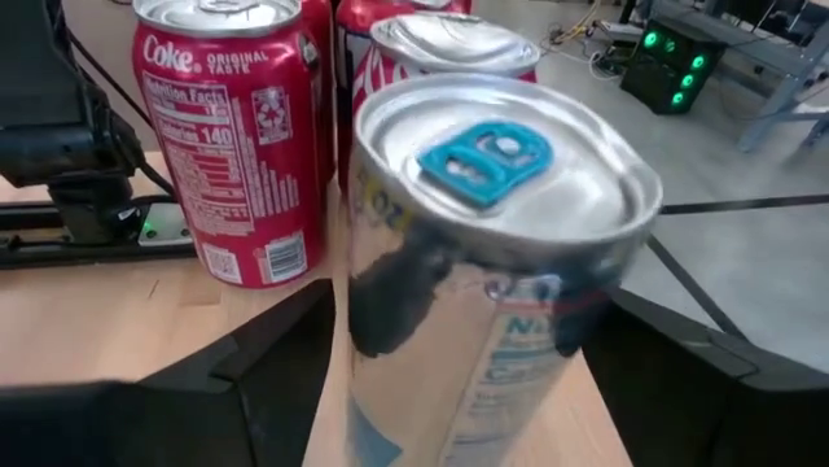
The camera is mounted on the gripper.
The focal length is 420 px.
Prompt: Determine the axial distance between the fingertips and the red Coke can at (233, 143). (in millimeters)
Response: Close to 59 mm.

Prompt: What lateral offset separates the red Coke can at (233, 143) from the gripper's fingertips, in millimeters?
Response: 77 mm to the left, roughly.

Prompt: How much lateral travel brings the tool tip in line with the silver can at (486, 247), in millimeters?
Response: Probably 1 mm to the right.

Prompt: To line the tool tip up with the silver can at (486, 247), do you move up or down in the image?
Response: Move the hand up.

